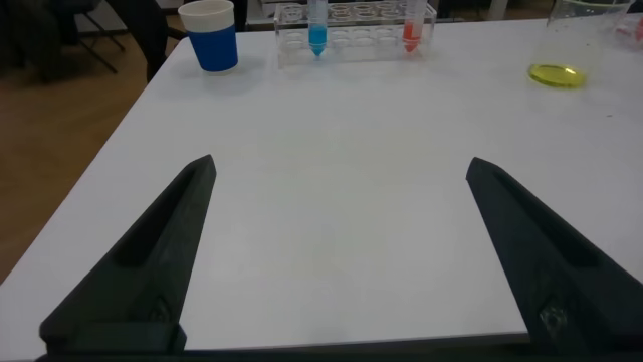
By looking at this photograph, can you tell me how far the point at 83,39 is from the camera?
269.8 centimetres

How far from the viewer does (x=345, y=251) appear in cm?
26.4

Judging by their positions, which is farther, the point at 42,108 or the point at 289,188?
the point at 42,108

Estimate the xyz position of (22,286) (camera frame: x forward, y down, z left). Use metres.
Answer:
(0.251, 0.083, 0.229)

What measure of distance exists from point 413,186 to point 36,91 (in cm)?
261.5

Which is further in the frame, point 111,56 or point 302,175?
point 111,56

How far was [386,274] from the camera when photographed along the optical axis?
248 mm

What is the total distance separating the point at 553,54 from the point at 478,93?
100 mm

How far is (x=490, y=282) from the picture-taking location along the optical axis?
240mm

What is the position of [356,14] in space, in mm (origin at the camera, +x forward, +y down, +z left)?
(537, -275, -67)

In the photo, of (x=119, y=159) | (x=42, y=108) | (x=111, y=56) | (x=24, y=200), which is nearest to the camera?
(x=119, y=159)

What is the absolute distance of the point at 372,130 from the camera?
38.5 centimetres

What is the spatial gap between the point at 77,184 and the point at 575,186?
496 millimetres

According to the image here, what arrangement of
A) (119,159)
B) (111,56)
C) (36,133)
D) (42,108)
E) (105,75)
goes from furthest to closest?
1. (111,56)
2. (105,75)
3. (42,108)
4. (36,133)
5. (119,159)

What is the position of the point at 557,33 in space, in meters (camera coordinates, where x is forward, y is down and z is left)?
(0.404, -0.184, -0.304)

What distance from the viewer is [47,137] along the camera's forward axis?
1.672m

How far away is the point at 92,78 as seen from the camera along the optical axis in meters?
2.140

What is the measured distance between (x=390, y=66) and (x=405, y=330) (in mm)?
402

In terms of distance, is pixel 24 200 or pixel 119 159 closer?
pixel 119 159

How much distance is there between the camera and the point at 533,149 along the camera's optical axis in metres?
0.349

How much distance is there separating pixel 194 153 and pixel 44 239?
0.155 meters

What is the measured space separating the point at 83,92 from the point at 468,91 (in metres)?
2.330

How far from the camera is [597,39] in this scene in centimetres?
39.1
